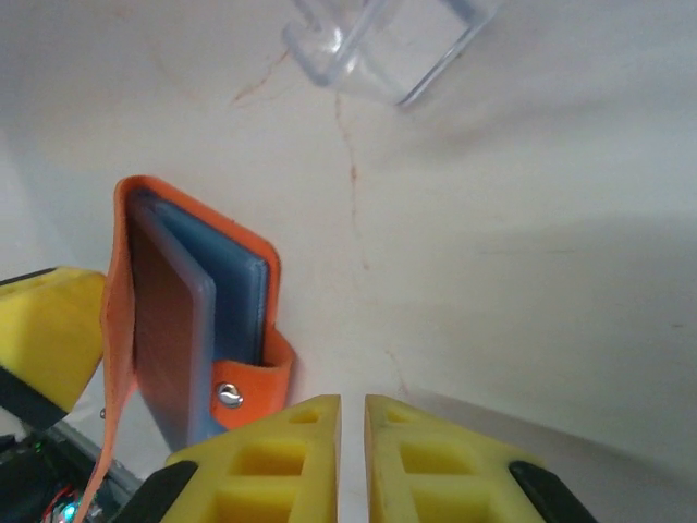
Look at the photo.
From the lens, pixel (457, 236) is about 91 millimeters away.
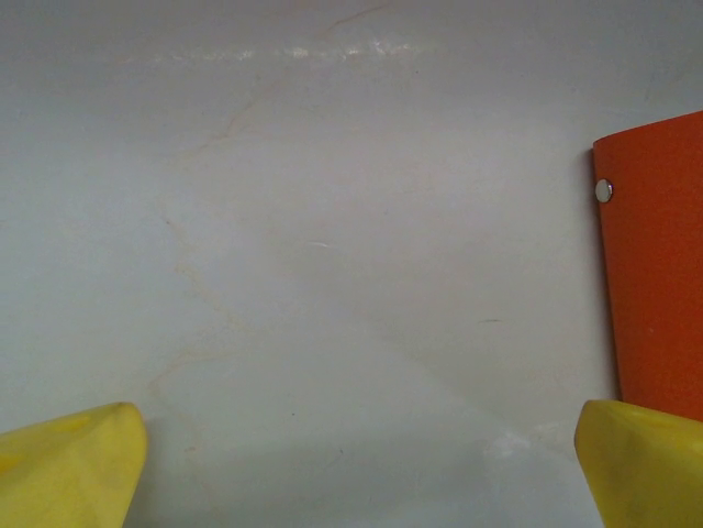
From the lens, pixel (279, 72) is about 109 millimeters away.
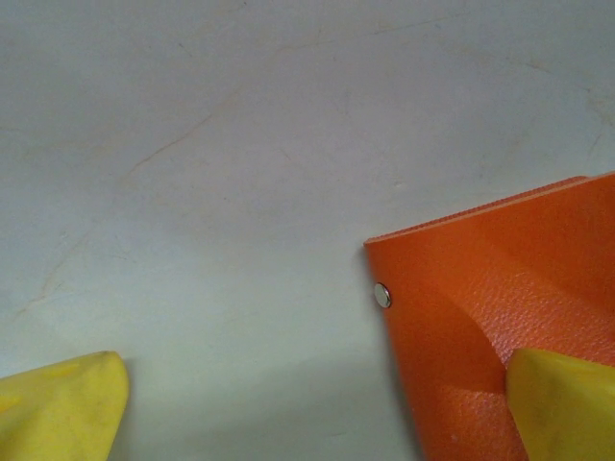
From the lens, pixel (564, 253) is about 90 millimeters away.
